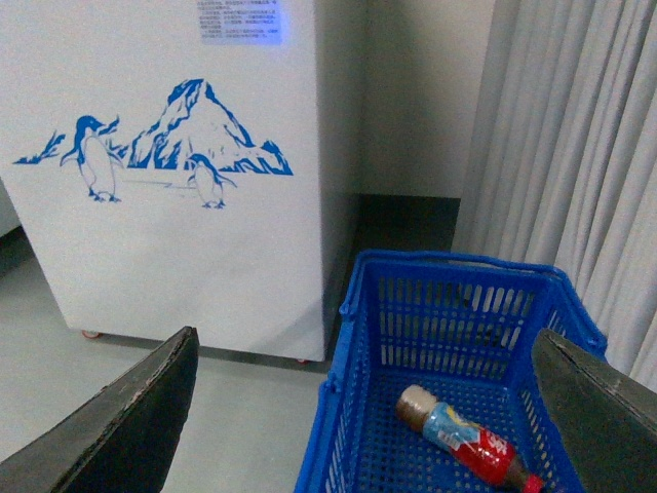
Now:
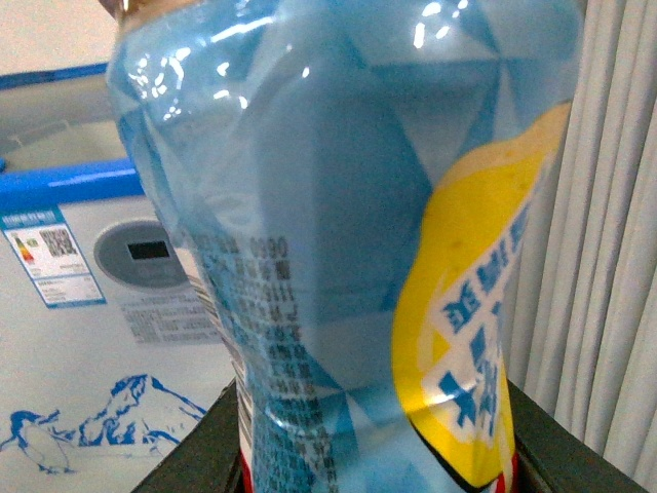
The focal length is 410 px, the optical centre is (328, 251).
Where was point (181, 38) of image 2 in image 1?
out of view
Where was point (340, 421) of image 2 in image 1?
out of view
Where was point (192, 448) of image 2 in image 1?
on the gripper
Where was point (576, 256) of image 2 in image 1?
out of view
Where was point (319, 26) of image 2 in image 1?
out of view
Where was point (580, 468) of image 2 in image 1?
on the gripper
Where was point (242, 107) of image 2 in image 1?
out of view
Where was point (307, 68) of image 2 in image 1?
out of view
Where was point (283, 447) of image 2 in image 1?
moved
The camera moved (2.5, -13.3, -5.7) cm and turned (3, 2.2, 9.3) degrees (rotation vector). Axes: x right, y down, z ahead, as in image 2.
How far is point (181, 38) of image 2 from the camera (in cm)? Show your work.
Same point in image 1: out of view, so can't triangulate
Estimated depth ~ 5.5 cm
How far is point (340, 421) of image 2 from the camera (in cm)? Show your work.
Same point in image 1: out of view, so can't triangulate
Estimated depth ~ 6.2 cm
